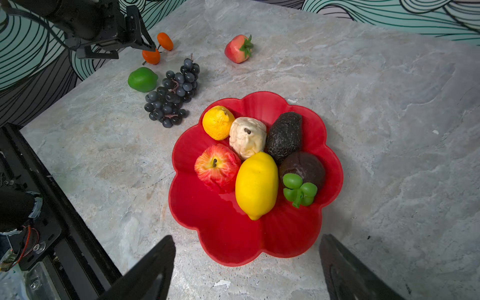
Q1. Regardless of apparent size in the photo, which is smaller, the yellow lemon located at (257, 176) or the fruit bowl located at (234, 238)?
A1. the yellow lemon

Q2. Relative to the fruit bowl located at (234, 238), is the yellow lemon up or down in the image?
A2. up

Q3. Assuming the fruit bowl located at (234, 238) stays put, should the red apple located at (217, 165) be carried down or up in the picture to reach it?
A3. down

